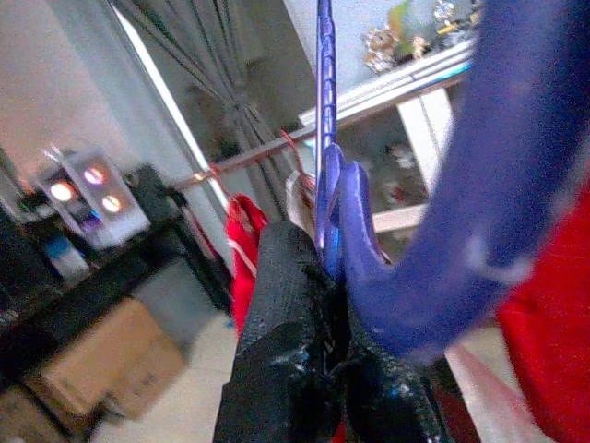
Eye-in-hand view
What depth does the camera see the point at (425, 48) at?
Answer:
roughly 38.5 inches
In three-dimensional space, how far apart are the point at (411, 283) and the point at (345, 332)?
Answer:
roughly 0.6 inches
Range to the point at (553, 81)?
Answer:
roughly 2.4 inches
If I'm looking through this camera, how far away is the point at (411, 283)?
Answer:
roughly 2.6 inches
Estimate how far the point at (553, 81) lies from the point at (425, 48) in the physical scene.
Answer:
roughly 41.3 inches
